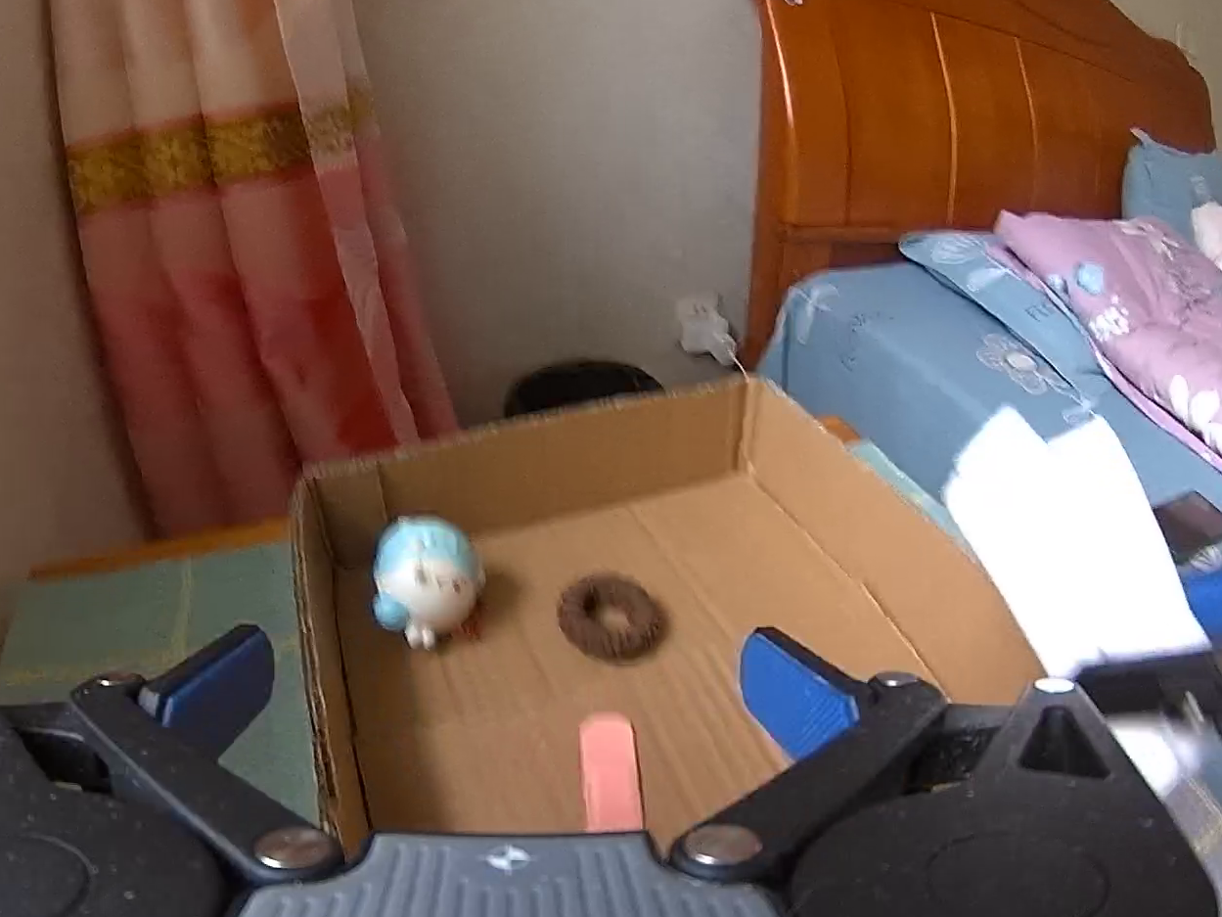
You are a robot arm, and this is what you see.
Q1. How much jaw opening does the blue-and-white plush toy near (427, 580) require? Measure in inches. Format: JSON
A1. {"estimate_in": 2.0}

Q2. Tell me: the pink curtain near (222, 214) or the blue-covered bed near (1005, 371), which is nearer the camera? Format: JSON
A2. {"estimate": "pink curtain"}

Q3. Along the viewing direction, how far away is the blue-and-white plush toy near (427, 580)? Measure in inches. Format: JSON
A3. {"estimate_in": 11.8}

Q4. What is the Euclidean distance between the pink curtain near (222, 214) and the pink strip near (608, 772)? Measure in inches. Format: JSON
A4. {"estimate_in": 22.5}

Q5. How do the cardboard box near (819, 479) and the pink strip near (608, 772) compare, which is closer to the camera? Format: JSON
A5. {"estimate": "pink strip"}

